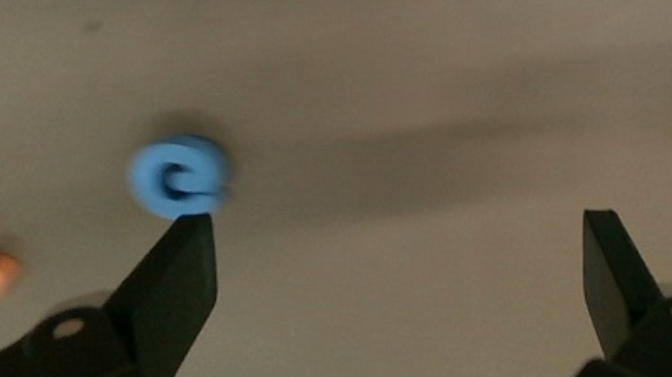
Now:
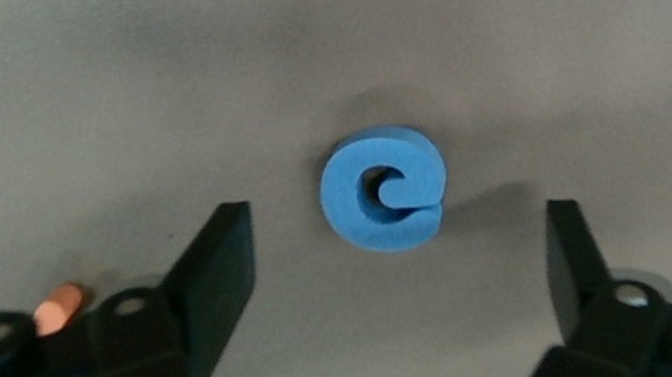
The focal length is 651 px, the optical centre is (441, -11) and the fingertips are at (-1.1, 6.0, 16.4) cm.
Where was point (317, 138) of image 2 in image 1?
[134, 137]
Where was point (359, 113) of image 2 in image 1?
[165, 123]
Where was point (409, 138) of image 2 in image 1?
[196, 145]
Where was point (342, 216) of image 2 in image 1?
[143, 194]
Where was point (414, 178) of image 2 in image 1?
[197, 172]
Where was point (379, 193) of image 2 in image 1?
[171, 181]
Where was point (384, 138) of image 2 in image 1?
[176, 143]
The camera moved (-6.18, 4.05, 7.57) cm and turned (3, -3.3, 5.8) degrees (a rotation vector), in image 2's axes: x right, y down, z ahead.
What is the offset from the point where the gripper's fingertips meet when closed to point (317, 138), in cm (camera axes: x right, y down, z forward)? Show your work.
Match in image 1: (134, 137)
Lens distortion: small
With the camera's turn undone = (134, 137) rotated by (-3, 3.3, -5.8) degrees = (192, 197)
Shift in x = 192 - 317 = -125 px
Pixels from centre = 192 - 441 = -249 px
Depth = (focal length * move right - pixels from centre * move ahead) / shift = (651 * (-6.18) - (-249) * 7.57) / (-125) = (-4023.18 - (-1884.93)) / (-125) = -2138.25 / (-125) = 17.1 cm
Right of the camera = (x - centre x) * depth / focal length = (317 - 441) * 17.1 / 651 = -3.3 cm
Down from the camera = (y - centre y) * depth / focal length = (138 - (-11)) * 17.1 / 651 = 3.9 cm
From the fingertips = (right, down, depth) - fingertips = (-3.3, 3.9, 17.1) - (-1.1, 6.0, 16.4) = (-2.2, -2.1, 0.7) cm
Would the fingertips close on that exact spot? no
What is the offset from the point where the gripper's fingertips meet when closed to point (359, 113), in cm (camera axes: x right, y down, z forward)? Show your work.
Match in image 1: (165, 123)
Lens distortion: small
With the camera's turn undone = (165, 123) rotated by (-3, 3.3, -5.8) degrees = (221, 181)
Shift in x = 221 - 359 = -138 px
Pixels from centre = 221 - 441 = -220 px
Depth = (focal length * move right - pixels from centre * move ahead) / shift = (651 * (-6.18) - (-220) * 7.57) / (-138) = (-4023.18 - (-1665.4)) / (-138) = -2357.78 / (-138) = 17.1 cm
Right of the camera = (x - centre x) * depth / focal length = (359 - 441) * 17.1 / 651 = -2.2 cm
Down from the camera = (y - centre y) * depth / focal length = (113 - (-11)) * 17.1 / 651 = 3.3 cm
From the fingertips = (right, down, depth) - fingertips = (-2.2, 3.3, 17.1) - (-1.1, 6.0, 16.4) = (-1.1, -2.7, 0.7) cm
Would the fingertips close on that exact spot? no
